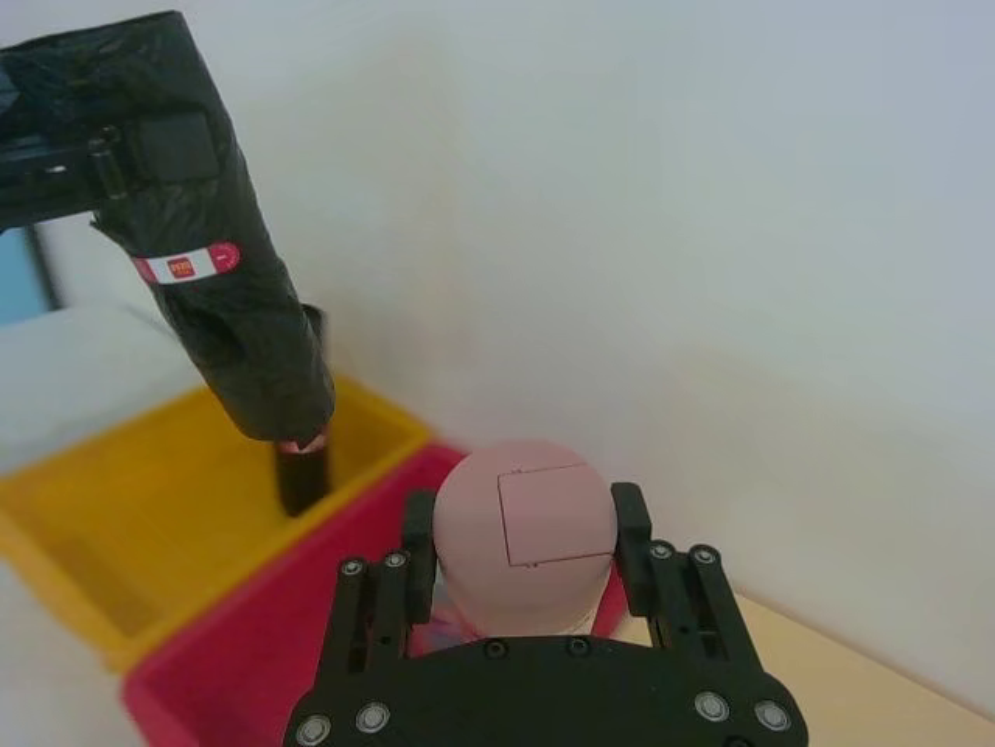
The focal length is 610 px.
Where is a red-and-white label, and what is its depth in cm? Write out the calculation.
Pixel: (219, 257)
Endpoints: (140, 274), (239, 255)
Span in the image = √((239 − 140)² + (274 − 255)²) = 101 px
Physical span ≈ 3.3 cm
Distance = focal length × physical span / span in the image = 610 × 3.3 / 101 = 19.9 cm
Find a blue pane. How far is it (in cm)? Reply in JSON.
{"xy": [22, 296], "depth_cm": 78.4}
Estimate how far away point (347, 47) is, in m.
0.371
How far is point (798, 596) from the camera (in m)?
0.348
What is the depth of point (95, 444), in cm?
42.1
